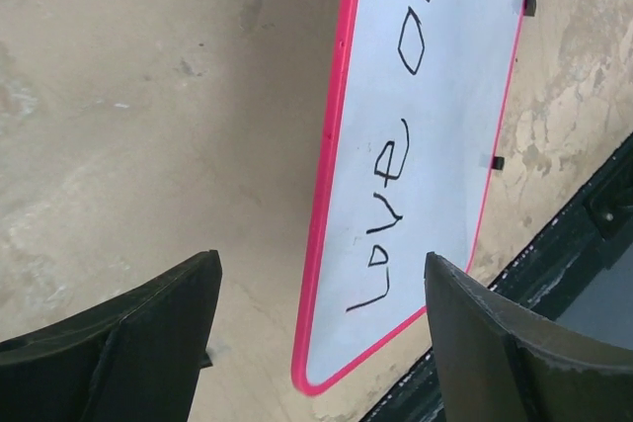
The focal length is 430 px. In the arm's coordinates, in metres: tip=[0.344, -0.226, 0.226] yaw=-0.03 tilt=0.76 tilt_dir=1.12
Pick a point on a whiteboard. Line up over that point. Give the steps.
Whiteboard: pixel (430, 13)
Where the gripper would land: (233, 181)
Error right in the image ≈ 0.090 m
Error up in the image ≈ 0.109 m
Image right, in the arm's axes = (cos(yaw), sin(yaw)) = (cos(-0.03), sin(-0.03)) = (1.000, -0.030)
Image up, in the arm's axes = (-sin(yaw), cos(yaw)) = (0.030, 1.000)
Move = error right × image right + error up × image up = 0.090 × (1.000, -0.030) + 0.109 × (0.030, 1.000) = (0.093, 0.106) m
New position = tip + move = (0.344, -0.226) + (0.093, 0.106) = (0.437, -0.120) m
Length of the move = √(0.093² + 0.106²) = 0.141 m
Lined up before moving (within 0.02 m)? 0.141 ≥ 0.02, so no
